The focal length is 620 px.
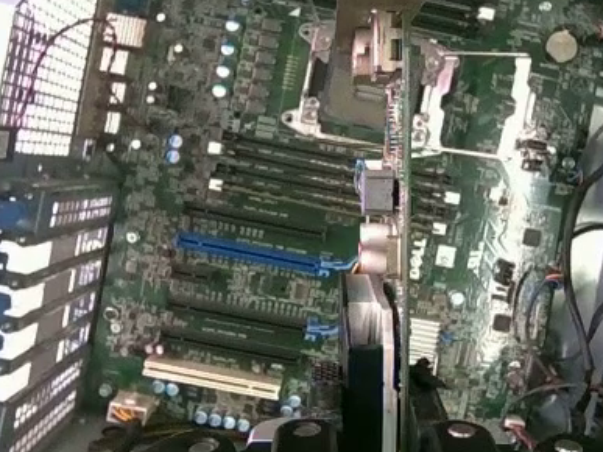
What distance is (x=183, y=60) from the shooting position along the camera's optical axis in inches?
15.28

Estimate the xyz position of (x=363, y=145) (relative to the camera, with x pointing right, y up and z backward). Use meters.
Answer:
(0.040, 0.051, -0.388)

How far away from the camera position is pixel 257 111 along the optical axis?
1.270 feet

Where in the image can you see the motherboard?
(237, 78)

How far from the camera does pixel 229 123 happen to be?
1.281ft

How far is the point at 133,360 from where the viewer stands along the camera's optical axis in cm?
40.9

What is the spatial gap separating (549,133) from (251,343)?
9.24 inches

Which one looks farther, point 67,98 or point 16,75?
point 67,98

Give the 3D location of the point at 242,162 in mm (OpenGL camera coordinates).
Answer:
(-37, 40, -390)

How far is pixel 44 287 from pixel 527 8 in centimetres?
32.7

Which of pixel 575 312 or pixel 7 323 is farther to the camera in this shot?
pixel 575 312

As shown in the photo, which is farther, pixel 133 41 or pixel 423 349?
pixel 423 349

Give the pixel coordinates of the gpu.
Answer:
[385, 267]

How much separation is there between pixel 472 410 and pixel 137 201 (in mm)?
256

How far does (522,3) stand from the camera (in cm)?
37.7

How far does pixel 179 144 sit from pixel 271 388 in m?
0.16

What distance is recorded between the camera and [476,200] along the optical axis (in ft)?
1.27

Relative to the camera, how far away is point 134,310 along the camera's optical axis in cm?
40.6

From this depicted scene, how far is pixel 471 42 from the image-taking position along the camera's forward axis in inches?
14.91
